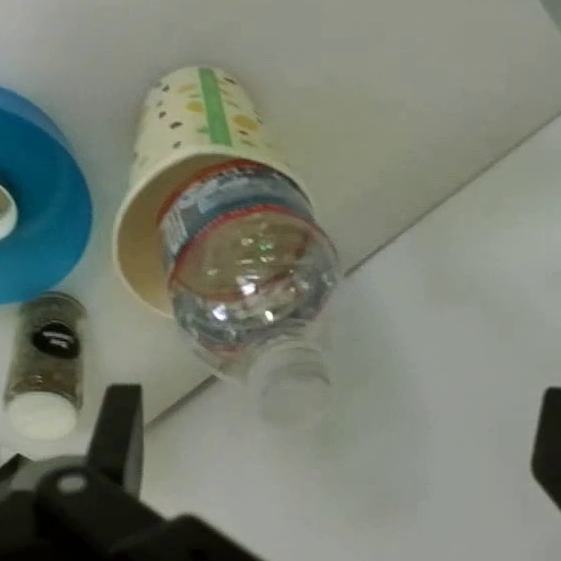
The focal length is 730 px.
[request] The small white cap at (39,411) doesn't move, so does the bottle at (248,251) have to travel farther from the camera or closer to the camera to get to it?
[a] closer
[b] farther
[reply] b
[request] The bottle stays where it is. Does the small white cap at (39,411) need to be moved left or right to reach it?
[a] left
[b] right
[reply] b
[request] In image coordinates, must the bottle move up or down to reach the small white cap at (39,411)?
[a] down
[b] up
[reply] a
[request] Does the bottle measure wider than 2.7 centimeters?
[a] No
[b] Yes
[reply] b
